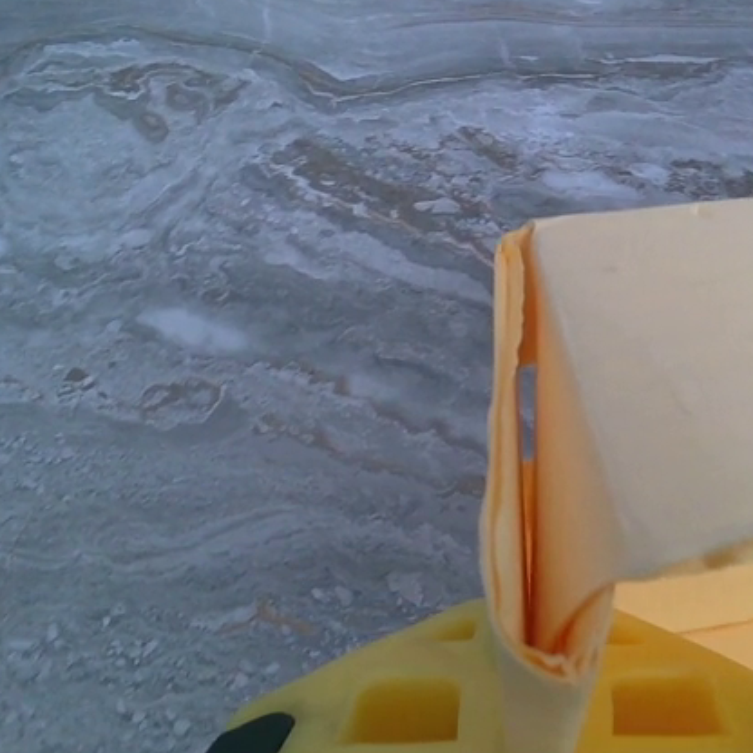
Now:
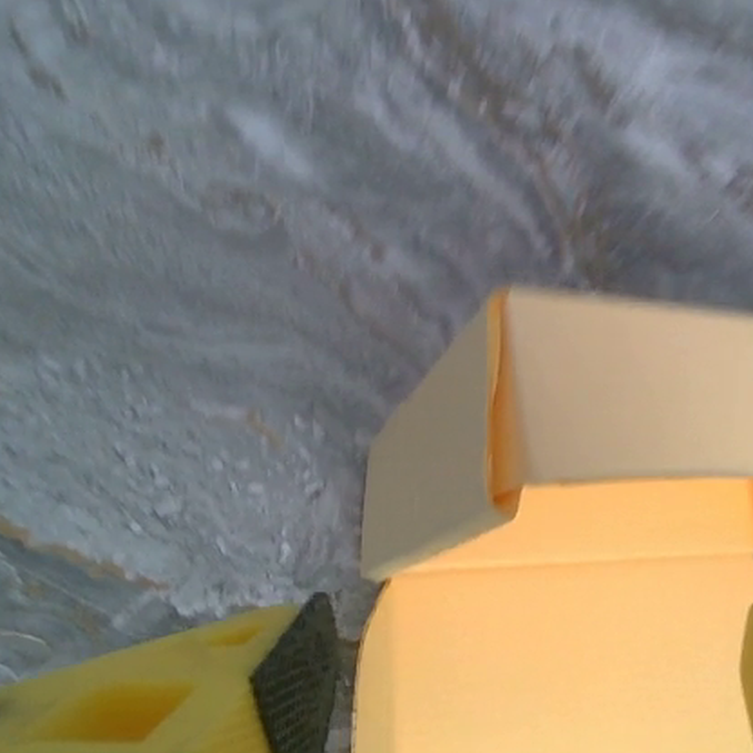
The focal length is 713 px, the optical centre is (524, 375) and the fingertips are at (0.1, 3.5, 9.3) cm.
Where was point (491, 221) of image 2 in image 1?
[446, 310]
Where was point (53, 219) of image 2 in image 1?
out of view
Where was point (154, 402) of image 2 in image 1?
[148, 639]
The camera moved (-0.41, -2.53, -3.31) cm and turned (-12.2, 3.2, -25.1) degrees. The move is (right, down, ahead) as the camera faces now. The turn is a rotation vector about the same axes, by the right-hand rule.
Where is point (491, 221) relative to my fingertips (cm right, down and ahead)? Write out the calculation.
Same point in image 1: (446, 310)
Lens distortion: small
Without the rotation = (446, 310) rotated by (12.2, -3.2, 25.1) degrees = (473, 117)
Parallax in y = 117 - 221 = -104 px
Pixels from centre = 117 - 375 = -258 px
Depth = (focal length * move down - pixels from centre * move ahead) / parallax = (713 * (-2.53) - (-258) * (-3.31)) / (-104) = (-1803.89 - 853.98) / (-104) = -2657.87 / (-104) = 25.6 cm
Right of the camera = (x - centre x) * depth / focal length = (491 - 524) * 25.6 / 713 = -1.2 cm
Down from the camera = (y - centre y) * depth / focal length = (221 - 375) * 25.6 / 713 = -5.5 cm
From the fingertips = (right, down, depth) - fingertips = (-1.2, -5.5, 25.6) - (0.1, 3.5, 9.3) = (-1.3, -9.0, 16.3) cm
Between the fingers? no
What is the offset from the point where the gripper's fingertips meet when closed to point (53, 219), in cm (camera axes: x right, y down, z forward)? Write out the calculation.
Same point in image 1: out of view, so can't triangulate
Estimated depth ≈ 19.9 cm
Right of the camera ≈ -13.3 cm
Down from the camera ≈ -4.4 cm
From the fingertips = (right, down, depth) - fingertips = (-13.3, -4.4, 19.9) - (0.1, 3.5, 9.3) = (-13.4, -7.9, 10.6) cm
Between the fingers? no
